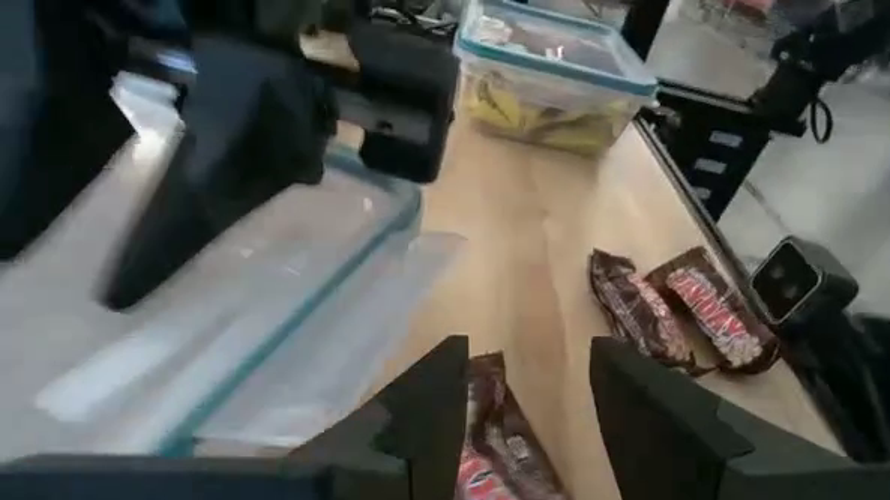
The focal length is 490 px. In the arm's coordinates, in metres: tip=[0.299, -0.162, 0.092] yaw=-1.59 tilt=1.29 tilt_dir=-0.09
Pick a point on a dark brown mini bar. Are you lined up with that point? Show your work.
Dark brown mini bar: pixel (503, 466)
Where the gripper would land if lowered straight down: below the image
Error right in the image ≈ 0.015 m
Error up in the image ≈ 0.021 m
Image right, in the arm's axes = (cos(yaw), sin(yaw)) = (cos(-1.59), sin(-1.59)) = (-0.019, -1.000)
Image up, in the arm's axes = (-sin(yaw), cos(yaw)) = (1.000, -0.019)
Move = error right × image right + error up × image up = 0.015 × (-0.019, -1.000) + 0.021 × (1.000, -0.019) = (0.021, -0.015) m
Goal = tip + move = (0.299, -0.162) + (0.021, -0.015) = (0.320, -0.177) m
Distance to move = √(0.021² + (-0.015)²) = 0.026 m
Lined up (within 0.02 m)? 0.026 ≥ 0.02, so no
